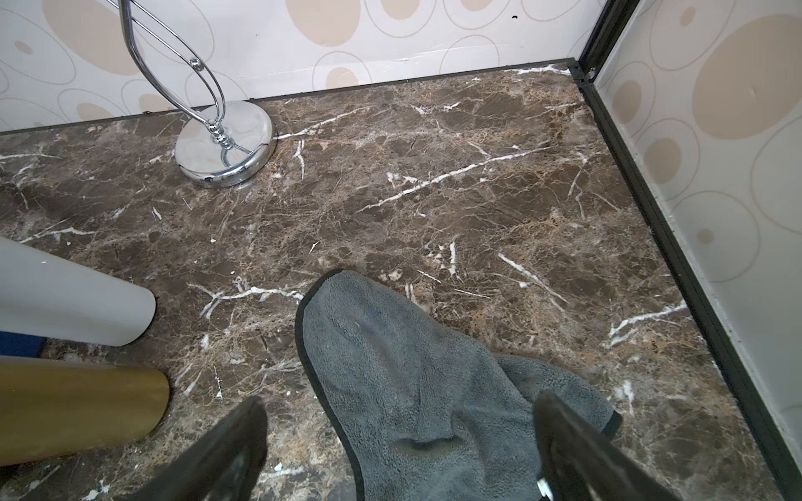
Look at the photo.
Question: How far is the grey cloth @ (390, 347) displaced sideways from the gripper fingers? Reply in plain English.
Answer: About 10 millimeters left, I think.

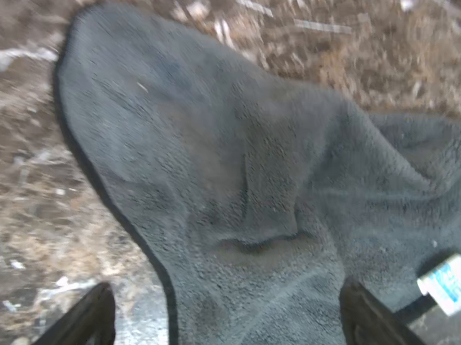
Question: How far is the grey cloth @ (239, 157) displaced sideways from the gripper fingers? Reply in plain English.
Answer: About 7 millimeters right, I think.

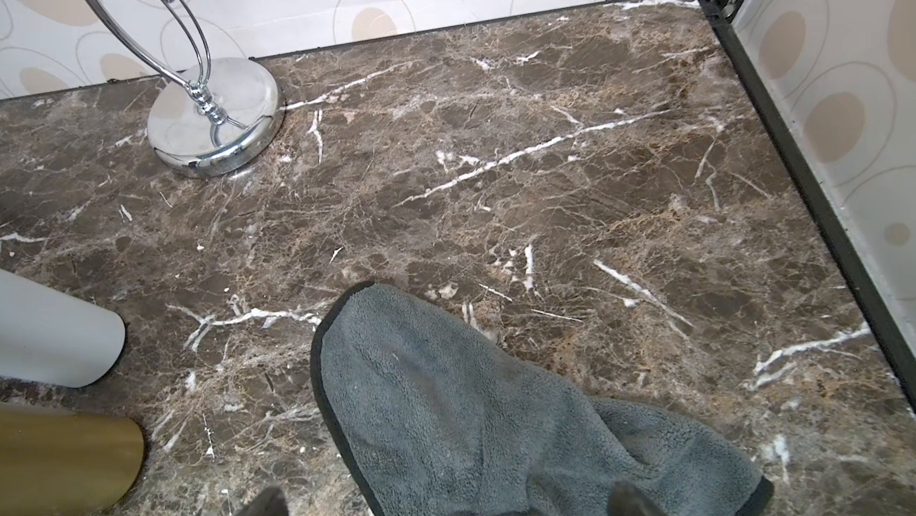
Question: How far is the grey cloth @ (464, 425) displaced sideways from the gripper fingers? Reply in plain English.
Answer: About 11 millimeters right, I think.

